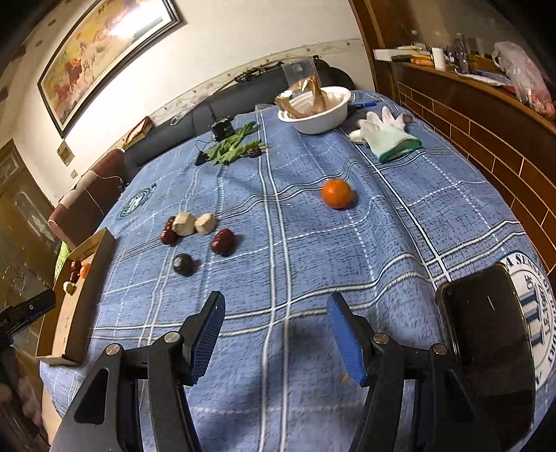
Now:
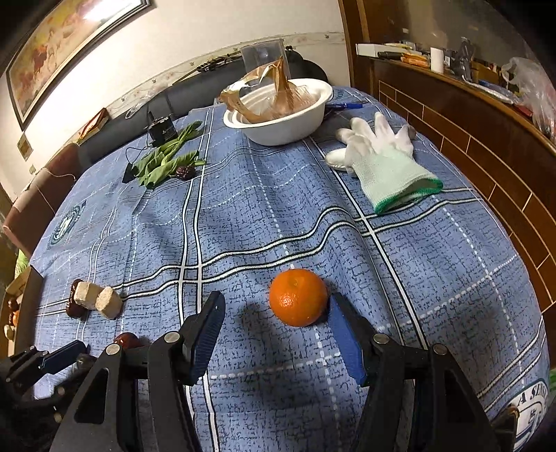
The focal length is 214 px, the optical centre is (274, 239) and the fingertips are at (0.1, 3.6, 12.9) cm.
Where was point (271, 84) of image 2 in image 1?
[309, 92]
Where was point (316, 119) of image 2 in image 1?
[342, 115]
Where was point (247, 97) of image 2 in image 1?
[293, 101]
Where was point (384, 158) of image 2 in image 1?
[384, 132]
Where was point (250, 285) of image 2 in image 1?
[310, 196]
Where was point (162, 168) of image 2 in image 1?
[234, 151]
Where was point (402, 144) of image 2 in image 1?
[398, 124]
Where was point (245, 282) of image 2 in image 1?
[306, 196]
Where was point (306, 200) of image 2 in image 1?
[338, 157]
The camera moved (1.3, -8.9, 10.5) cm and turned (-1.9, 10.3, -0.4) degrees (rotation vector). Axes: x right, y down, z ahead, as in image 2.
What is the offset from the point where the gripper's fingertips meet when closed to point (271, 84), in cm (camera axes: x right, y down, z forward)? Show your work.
Match in image 1: (309, 92)
Lens distortion: too large to triangulate
Depth: about 21.8 cm
Right of the camera: about -0.4 cm
Down from the camera: about -19.6 cm
Offset = (right, down, depth) - fingertips = (-0.4, -19.6, 21.8) - (0.1, 3.6, 12.9) = (-0.5, -23.2, 8.9) cm
Between the fingers? no
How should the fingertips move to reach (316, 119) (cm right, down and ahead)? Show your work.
Match in image 1: (342, 115)
Lens distortion: too large to triangulate
Depth: about 22.3 cm
Right of the camera: about 5.0 cm
Down from the camera: about -14.3 cm
Offset = (right, down, depth) - fingertips = (5.0, -14.3, 22.3) - (0.1, 3.6, 12.9) = (4.9, -17.9, 9.4) cm
Between the fingers? no
